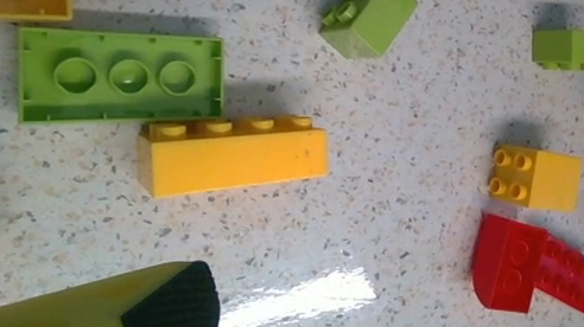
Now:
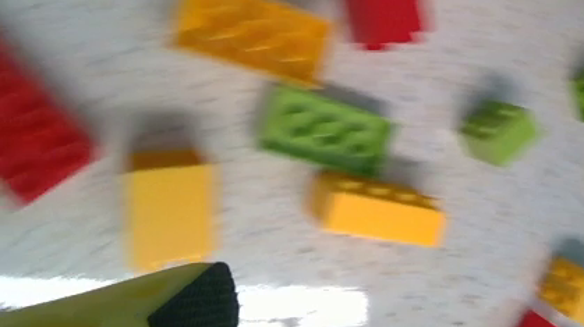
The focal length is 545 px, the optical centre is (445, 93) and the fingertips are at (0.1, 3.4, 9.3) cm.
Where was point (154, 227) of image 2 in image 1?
out of view
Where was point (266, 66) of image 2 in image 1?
out of view
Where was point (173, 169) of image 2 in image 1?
out of view
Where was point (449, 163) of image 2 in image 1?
[324, 73]
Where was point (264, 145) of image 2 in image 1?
[38, 114]
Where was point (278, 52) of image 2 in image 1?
out of view
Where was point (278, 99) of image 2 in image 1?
[34, 47]
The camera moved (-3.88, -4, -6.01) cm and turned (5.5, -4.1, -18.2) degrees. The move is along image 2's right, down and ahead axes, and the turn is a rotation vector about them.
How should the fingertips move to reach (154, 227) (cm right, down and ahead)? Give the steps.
Match in image 1: out of view, so can't triangulate
Depth by eye ≈ 20.8 cm
Right of the camera ≈ -11.3 cm
Down from the camera ≈ 5.2 cm
From the fingertips = (right, down, depth) - fingertips = (-11.3, 5.2, 20.8) - (0.1, 3.4, 9.3) = (-11.4, 1.8, 11.5) cm
Between the fingers? no
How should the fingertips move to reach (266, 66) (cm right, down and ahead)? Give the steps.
Match in image 1: out of view, so can't triangulate
Depth by eye ≈ 23.5 cm
Right of the camera = (x - centre x) * depth / focal length = (266 - 445) * 23.5 / 545 = -7.7 cm
Down from the camera = (y - centre y) * depth / focal length = (66 - 93) * 23.5 / 545 = -1.2 cm
From the fingertips = (right, down, depth) - fingertips = (-7.7, -1.2, 23.5) - (0.1, 3.4, 9.3) = (-7.8, -4.6, 14.2) cm
Between the fingers? no
